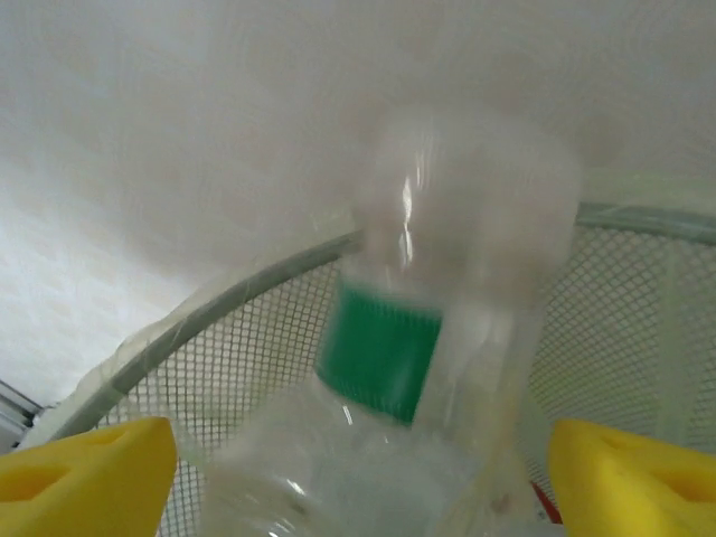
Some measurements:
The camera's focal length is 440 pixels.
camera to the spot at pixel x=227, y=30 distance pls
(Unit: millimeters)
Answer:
approximately 186 mm
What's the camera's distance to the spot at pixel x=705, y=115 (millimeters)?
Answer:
approximately 173 mm
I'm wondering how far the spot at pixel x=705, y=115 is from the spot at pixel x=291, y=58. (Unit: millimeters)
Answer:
approximately 170 mm
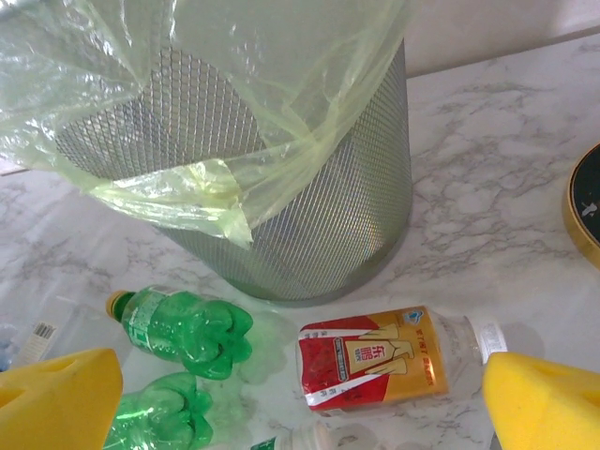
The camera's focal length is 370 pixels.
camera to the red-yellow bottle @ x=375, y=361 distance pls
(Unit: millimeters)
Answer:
approximately 230 mm
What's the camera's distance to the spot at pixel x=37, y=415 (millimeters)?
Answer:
approximately 66 mm
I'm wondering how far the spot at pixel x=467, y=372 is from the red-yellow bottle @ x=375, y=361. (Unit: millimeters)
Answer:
approximately 80 mm
